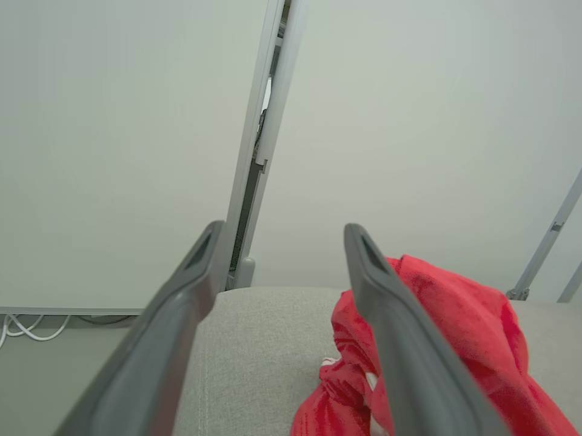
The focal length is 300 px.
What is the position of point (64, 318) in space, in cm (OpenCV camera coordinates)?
(-57.9, 25.8, 73.9)

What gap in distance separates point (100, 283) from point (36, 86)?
42.2 centimetres

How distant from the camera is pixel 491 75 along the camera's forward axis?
0.726 m

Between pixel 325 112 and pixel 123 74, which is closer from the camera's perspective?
pixel 123 74

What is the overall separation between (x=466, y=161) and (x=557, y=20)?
0.402 metres

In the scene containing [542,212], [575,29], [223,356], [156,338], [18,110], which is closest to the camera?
[156,338]

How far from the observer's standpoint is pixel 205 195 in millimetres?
668

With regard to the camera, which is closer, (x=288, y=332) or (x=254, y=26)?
(x=288, y=332)

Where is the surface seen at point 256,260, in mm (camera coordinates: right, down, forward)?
(-91, 112, 783)

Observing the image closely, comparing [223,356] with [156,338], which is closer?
[156,338]

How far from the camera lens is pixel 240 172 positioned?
0.673 m

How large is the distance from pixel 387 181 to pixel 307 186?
0.722 ft

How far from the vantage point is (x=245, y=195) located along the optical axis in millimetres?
704

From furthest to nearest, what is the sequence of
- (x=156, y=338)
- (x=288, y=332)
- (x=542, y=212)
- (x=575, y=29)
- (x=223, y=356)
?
(x=542, y=212), (x=575, y=29), (x=288, y=332), (x=223, y=356), (x=156, y=338)

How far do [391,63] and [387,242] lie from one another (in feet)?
1.528

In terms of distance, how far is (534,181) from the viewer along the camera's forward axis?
0.913 m

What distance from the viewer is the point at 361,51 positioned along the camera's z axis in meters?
0.629

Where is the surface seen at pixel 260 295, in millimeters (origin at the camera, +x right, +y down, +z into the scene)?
(-48, 120, 462)

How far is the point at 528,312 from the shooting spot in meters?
0.571

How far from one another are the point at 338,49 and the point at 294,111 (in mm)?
155

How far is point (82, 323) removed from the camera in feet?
2.447

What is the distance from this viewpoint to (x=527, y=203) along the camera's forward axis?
37.23 inches

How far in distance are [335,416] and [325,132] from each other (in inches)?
22.37
